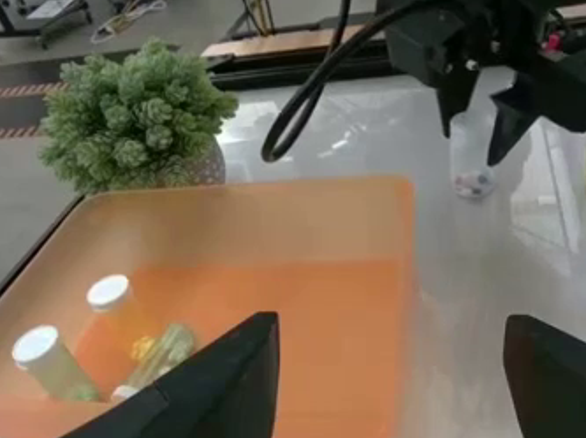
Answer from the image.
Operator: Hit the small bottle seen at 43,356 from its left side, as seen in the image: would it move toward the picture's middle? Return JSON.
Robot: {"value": "yes"}
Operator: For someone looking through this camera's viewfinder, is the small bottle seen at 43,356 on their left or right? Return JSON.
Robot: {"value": "left"}
